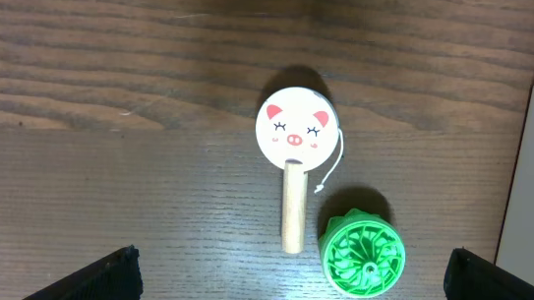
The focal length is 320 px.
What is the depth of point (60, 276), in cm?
21.6
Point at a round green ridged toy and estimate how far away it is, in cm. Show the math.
Pixel: (361, 246)
Endpoints: (323, 235), (399, 275)
Size in pixels = sqrt((399 - 323)^2 + (275 - 235)^2) = 86 px
Physical size ≈ 5.1 cm
Depth = focal length * physical size / size in pixels = 320 * 5.1 / 86 = 19.0 cm
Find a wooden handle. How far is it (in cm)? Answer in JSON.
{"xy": [296, 176], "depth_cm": 19.1}
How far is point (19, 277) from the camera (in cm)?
21.6
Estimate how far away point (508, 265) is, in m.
0.207
